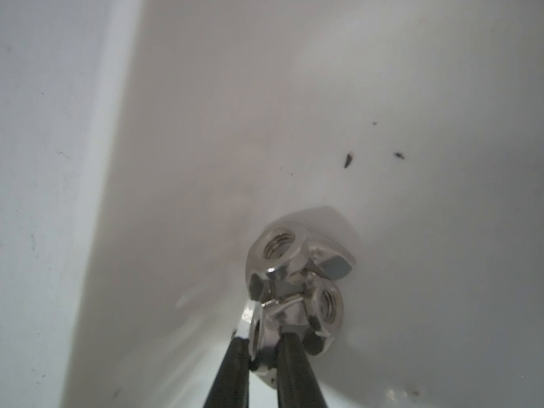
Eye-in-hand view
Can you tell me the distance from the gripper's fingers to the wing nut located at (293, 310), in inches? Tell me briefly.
My estimate: 0.7 inches.
